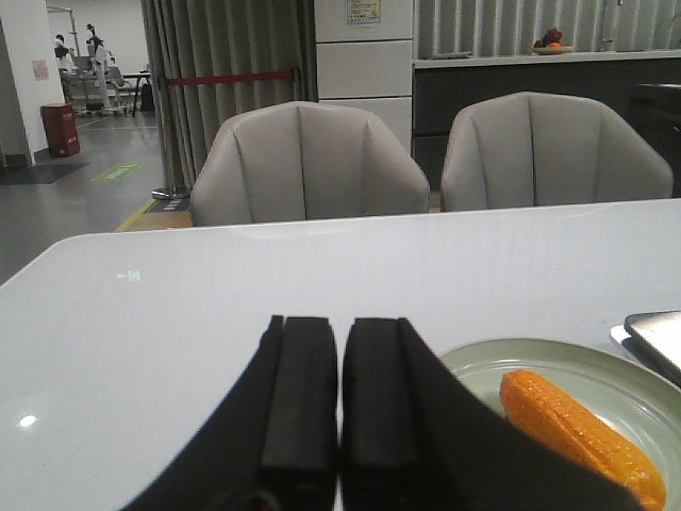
range to the spot at 217,448: 0.073 metres
real distance the spot at 424,411 to the spot at 15,388: 0.490 metres
the spot at 424,411 depth (from camera): 0.080 metres
the spot at 365,174 depth value: 1.117 metres
range to the spot at 15,388: 0.456 metres
camera range to the spot at 662,182: 1.065 metres
